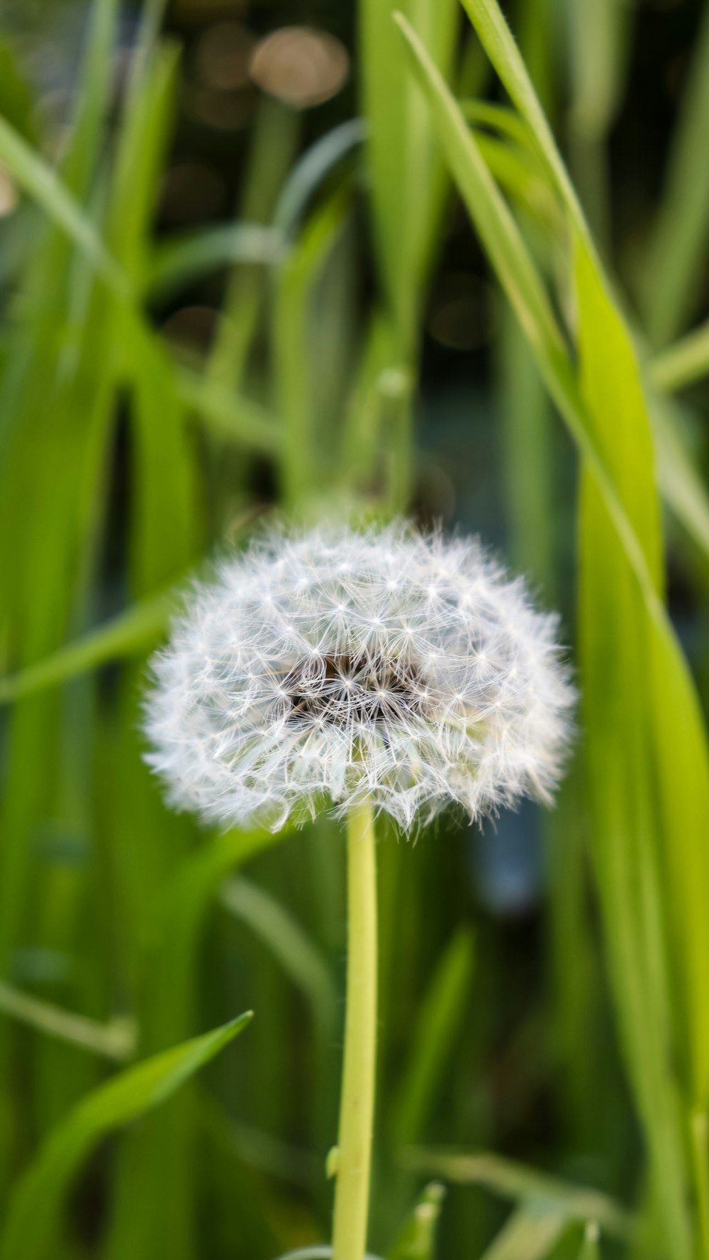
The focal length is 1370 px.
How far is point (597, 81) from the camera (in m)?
0.222
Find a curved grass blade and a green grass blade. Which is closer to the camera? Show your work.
Curved grass blade: at (434, 1038), depth ≈ 17.2 cm
Green grass blade: at (522, 297), depth ≈ 14.3 cm
Depths: 14.3 < 17.2
Closer to the camera: green grass blade
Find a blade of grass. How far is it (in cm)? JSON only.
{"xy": [298, 346], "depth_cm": 20.4}
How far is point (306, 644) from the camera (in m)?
0.135
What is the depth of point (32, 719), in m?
0.174
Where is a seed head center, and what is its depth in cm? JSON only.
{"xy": [354, 691], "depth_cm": 13.1}
